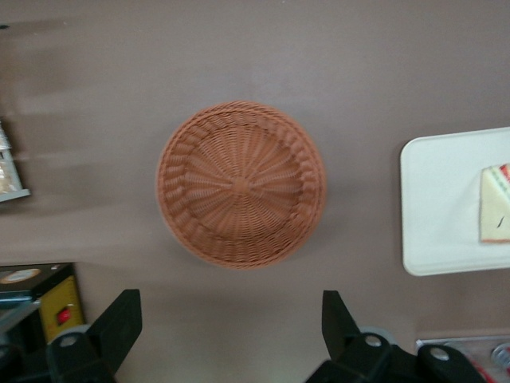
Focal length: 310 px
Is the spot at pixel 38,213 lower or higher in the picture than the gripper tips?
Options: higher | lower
higher
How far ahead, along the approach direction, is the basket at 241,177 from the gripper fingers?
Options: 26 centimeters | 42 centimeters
42 centimeters
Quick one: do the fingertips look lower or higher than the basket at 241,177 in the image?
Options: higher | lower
lower
